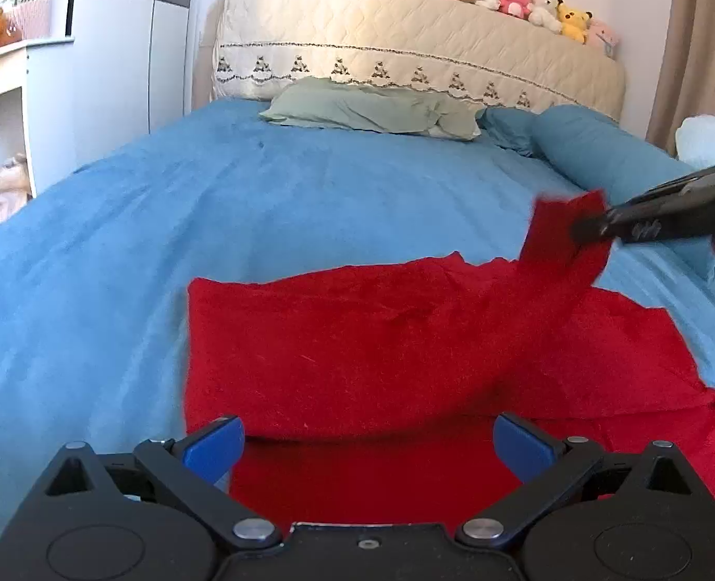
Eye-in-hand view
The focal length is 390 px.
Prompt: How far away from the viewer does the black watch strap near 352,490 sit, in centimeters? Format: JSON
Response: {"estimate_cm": null}

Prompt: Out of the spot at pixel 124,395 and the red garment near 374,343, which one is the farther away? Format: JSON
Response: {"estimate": "red garment near 374,343"}

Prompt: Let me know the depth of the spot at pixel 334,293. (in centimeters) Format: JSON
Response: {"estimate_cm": 32}

